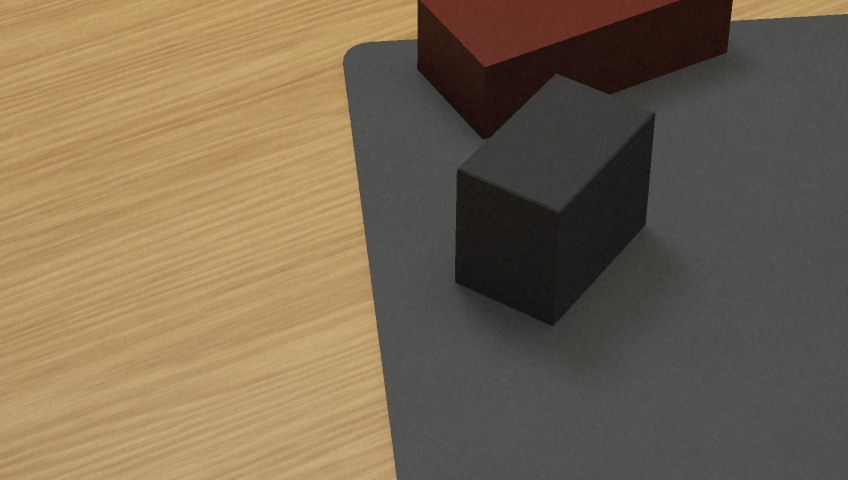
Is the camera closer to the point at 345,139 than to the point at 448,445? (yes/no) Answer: no
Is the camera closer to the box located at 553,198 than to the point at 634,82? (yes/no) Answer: yes
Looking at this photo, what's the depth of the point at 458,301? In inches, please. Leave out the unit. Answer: 38.6
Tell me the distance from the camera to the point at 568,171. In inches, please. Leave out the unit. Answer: 37.3
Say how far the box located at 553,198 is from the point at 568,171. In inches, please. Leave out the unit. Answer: 0.7
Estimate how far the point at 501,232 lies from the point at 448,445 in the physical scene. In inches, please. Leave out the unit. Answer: 3.6
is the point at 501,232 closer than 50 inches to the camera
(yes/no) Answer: yes
